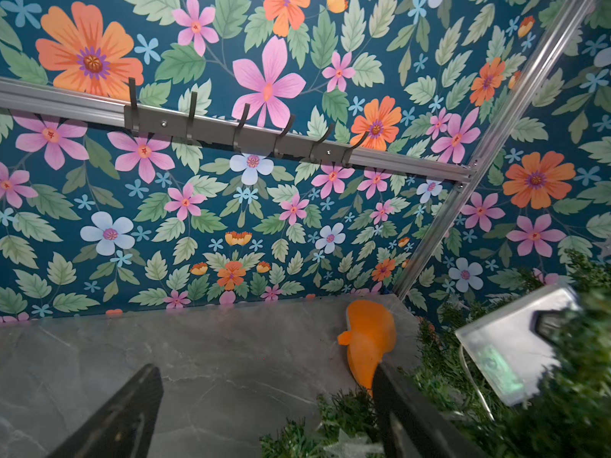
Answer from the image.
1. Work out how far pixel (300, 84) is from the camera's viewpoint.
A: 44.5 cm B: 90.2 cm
A
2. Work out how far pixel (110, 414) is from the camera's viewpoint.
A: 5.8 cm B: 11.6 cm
A
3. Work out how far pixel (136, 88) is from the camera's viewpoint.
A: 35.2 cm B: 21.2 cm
A
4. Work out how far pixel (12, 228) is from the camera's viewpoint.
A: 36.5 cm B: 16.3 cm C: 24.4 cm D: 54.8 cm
A
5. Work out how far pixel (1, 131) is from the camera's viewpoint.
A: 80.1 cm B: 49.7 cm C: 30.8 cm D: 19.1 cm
C
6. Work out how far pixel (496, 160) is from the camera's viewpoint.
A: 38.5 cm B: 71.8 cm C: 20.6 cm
B
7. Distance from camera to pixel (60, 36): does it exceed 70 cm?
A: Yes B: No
B
